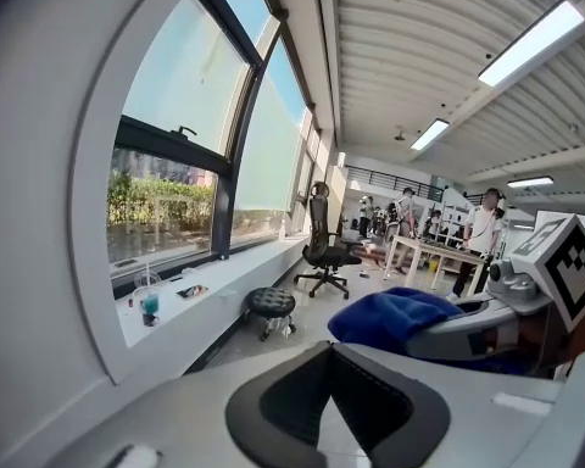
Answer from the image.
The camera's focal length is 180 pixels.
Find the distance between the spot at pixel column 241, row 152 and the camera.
About 1.30 metres.

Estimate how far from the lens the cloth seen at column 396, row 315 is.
About 0.12 metres.

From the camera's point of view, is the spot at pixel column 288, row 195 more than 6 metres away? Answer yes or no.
No.

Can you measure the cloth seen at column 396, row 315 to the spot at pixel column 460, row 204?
About 5.83 metres.

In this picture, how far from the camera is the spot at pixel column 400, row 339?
About 0.11 metres.

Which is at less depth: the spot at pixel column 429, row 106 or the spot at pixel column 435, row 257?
The spot at pixel column 429, row 106.

